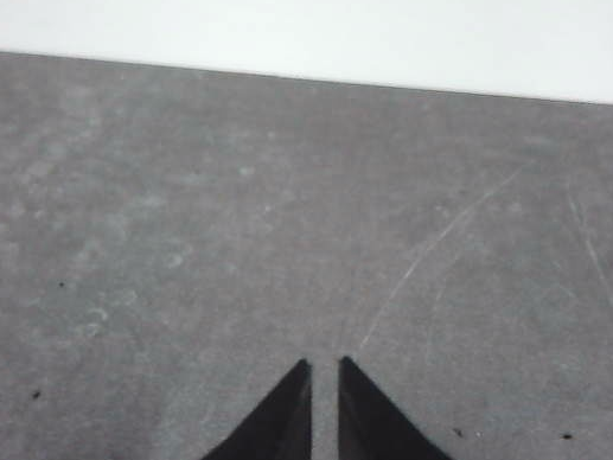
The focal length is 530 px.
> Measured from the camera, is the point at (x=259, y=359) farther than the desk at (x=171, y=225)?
No.
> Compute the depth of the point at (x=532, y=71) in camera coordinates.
0.657 meters.
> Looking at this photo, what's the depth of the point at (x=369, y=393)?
0.101 meters.
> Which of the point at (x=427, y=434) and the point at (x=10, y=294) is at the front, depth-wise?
The point at (x=427, y=434).
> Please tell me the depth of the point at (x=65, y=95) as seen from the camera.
0.585 meters.
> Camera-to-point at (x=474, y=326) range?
0.315 meters.
